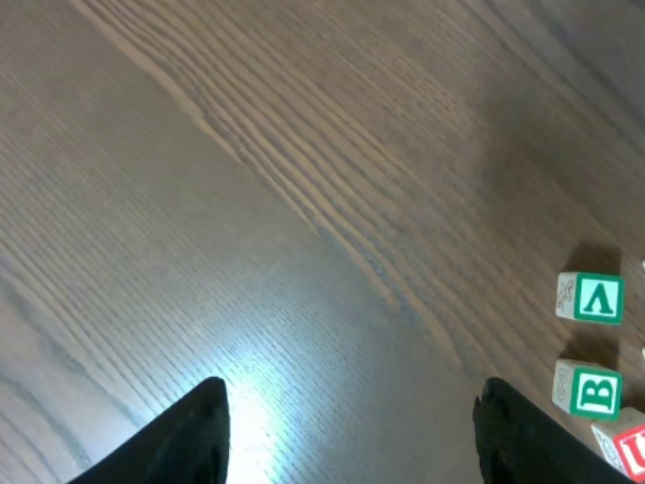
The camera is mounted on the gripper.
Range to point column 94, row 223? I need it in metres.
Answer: Around 0.363 metres
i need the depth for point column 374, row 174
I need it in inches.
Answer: Around 13.4 inches
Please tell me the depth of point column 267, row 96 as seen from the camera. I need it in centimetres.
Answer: Around 35.4 centimetres
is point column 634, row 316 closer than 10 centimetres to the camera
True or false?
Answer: False
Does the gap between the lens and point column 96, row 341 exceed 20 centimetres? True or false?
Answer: True
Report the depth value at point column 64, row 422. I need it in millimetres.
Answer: Around 355 millimetres
